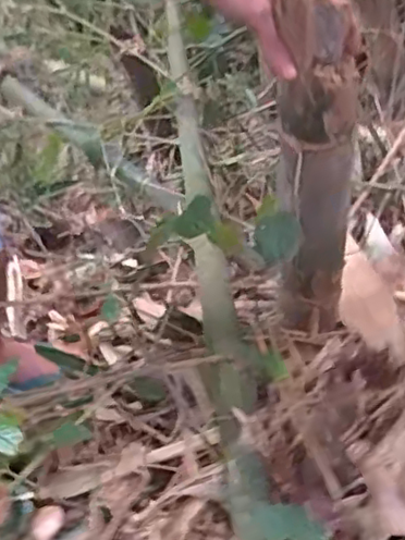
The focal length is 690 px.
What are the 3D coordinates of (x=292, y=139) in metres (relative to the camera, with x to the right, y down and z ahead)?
(0.088, -0.125, 0.678)

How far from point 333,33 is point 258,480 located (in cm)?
43.4

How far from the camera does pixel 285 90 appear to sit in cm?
66.1

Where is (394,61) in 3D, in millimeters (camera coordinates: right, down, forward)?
(377, -405, 1366)

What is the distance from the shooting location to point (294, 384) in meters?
0.790

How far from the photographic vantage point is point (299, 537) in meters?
0.614

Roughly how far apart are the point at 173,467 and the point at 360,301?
1.139 feet

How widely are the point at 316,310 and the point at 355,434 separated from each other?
1.194 feet

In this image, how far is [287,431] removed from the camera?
2.491 ft

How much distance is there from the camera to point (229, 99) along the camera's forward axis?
2096 millimetres

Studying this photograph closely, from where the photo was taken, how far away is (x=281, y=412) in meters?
0.782

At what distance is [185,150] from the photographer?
1.301m

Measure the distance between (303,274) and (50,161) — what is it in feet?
3.493

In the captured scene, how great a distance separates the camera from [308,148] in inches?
26.68

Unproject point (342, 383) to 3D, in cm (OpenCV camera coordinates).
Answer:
(10.2, 8.3, 49.8)

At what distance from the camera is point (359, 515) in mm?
660
